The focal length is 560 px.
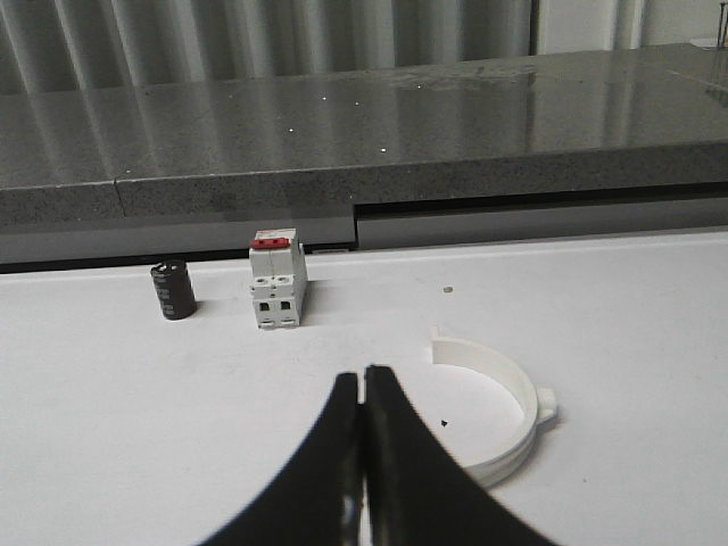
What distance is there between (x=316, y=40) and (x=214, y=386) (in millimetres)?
828

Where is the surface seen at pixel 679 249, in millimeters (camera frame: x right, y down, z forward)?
(306, -10, 541)

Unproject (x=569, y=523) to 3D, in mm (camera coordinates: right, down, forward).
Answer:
(107, 136, 290)

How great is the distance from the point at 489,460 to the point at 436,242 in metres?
0.31

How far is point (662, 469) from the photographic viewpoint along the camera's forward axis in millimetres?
316

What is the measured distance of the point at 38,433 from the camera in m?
0.38

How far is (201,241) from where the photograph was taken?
584mm

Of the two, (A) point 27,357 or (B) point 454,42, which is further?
(B) point 454,42

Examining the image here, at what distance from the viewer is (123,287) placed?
0.56 meters

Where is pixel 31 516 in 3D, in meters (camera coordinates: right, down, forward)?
(-0.187, 0.146, 0.321)

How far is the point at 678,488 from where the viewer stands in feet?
1.00

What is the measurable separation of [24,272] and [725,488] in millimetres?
652

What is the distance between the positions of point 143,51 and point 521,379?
101.8cm

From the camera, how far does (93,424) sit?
386 mm

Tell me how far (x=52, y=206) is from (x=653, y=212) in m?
0.60

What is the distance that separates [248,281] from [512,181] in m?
0.28

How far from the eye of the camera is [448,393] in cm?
38.7

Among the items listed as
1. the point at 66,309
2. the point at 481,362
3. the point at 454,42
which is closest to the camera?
the point at 481,362

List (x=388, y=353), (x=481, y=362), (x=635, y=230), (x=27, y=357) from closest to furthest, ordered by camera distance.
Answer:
1. (x=481, y=362)
2. (x=388, y=353)
3. (x=27, y=357)
4. (x=635, y=230)

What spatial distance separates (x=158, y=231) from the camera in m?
0.58

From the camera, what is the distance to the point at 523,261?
54.6cm

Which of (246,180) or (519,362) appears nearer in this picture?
(519,362)

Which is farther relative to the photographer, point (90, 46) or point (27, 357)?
point (90, 46)
